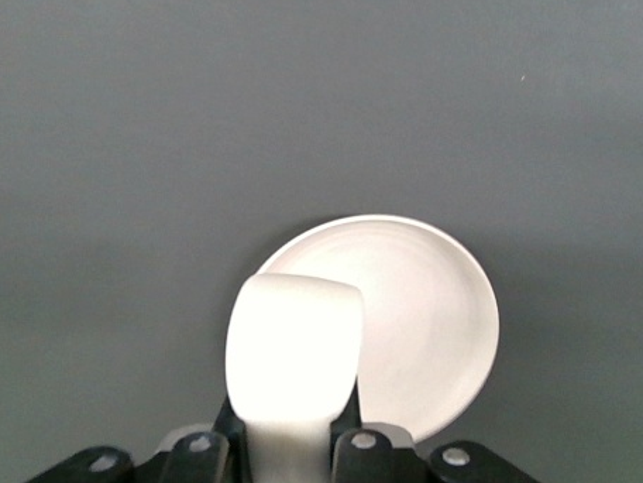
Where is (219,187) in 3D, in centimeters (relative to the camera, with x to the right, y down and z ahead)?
(-7.4, -4.0, 39.9)

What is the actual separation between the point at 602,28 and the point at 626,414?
0.333 m

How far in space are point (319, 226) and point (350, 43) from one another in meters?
0.129

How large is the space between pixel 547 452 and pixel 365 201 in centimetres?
29.2

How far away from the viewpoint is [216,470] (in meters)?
0.113

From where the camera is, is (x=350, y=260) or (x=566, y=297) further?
(x=566, y=297)

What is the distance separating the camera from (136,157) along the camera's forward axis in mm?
388

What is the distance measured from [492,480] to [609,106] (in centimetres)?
36.8

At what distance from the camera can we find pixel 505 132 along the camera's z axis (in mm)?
394

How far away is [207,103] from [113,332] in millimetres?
195

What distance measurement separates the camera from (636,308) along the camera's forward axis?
0.451m

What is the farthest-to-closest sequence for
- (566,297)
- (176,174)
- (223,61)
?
(566,297), (176,174), (223,61)

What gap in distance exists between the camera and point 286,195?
1.325 feet

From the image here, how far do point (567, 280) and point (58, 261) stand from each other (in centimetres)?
39.7

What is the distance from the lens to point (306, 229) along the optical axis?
414 millimetres

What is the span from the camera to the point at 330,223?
1.286ft

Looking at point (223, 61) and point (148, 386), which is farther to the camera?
point (148, 386)

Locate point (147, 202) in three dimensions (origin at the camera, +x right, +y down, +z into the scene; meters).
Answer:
(-0.127, -0.029, 0.400)

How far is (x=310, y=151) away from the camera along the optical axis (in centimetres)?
39.3

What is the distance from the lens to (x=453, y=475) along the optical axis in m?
0.108

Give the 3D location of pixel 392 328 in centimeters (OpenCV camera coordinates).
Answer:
(5.7, 6.9, 43.9)

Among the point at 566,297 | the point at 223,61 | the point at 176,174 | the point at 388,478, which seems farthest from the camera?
the point at 566,297

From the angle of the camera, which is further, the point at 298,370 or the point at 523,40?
the point at 523,40
